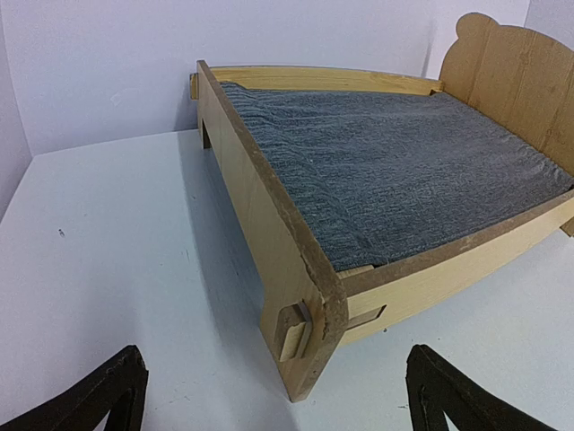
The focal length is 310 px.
Operator: Depth to the pet bed @ <395, 171>, please.
Robot: 25.2 centimetres.
Operator: For this image, determine the depth of pixel <368, 55>.
Robot: 49.8 centimetres.
Operator: Please tell me whether pixel <440, 374> or pixel <38, 328> is farther from the camera.
Robot: Pixel <38, 328>.
Operator: If you measured from the camera, how much farther would pixel <485, 74> be than pixel <184, 227>?
Robot: 14.8 centimetres.
Operator: Which one is deeper in the image, pixel <38, 125> or pixel <541, 277>?
Robot: Pixel <38, 125>.
Operator: Measure how far the pet bed @ <395, 171> and pixel <38, 125> are from each other.
Robot: 48.9 centimetres.
